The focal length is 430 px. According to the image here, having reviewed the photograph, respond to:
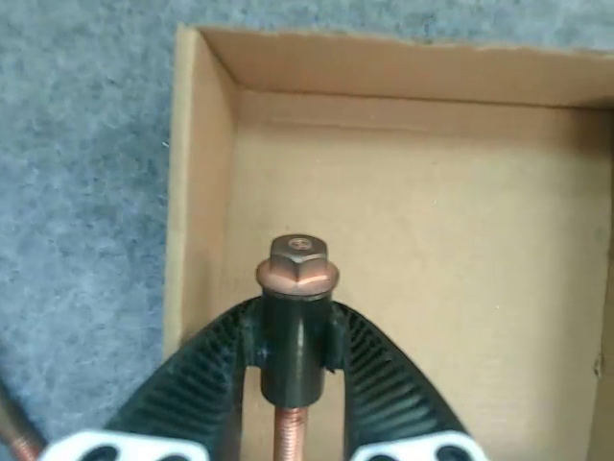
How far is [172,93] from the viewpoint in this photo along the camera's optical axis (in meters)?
0.154

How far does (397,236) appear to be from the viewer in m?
0.158

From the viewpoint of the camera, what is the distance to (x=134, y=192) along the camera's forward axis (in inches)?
6.10

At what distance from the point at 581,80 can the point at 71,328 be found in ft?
0.616

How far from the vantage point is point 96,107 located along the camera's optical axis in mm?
153

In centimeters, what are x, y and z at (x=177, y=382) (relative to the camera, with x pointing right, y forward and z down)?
(-2.9, 8.9, 3.1)

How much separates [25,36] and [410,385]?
169 mm

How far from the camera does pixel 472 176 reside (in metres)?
0.159

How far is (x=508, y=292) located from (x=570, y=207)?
0.127ft

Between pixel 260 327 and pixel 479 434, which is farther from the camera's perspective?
pixel 479 434

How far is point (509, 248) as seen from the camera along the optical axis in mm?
161

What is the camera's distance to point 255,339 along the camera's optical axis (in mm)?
112

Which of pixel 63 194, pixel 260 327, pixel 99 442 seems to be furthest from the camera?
pixel 63 194

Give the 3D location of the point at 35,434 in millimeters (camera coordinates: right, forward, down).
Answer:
(-100, 153, 73)

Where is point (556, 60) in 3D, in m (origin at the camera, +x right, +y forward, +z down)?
(0.064, 0.116, -0.045)

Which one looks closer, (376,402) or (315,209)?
(376,402)

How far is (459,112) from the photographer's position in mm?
157

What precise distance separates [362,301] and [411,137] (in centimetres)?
6.2

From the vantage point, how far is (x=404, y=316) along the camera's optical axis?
16.0cm

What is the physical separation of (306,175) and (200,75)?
57 mm

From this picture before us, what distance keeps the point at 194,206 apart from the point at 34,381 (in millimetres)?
104

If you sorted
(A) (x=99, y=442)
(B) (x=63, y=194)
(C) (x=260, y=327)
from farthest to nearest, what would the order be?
(B) (x=63, y=194) → (C) (x=260, y=327) → (A) (x=99, y=442)

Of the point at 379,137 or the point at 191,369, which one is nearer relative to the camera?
the point at 191,369
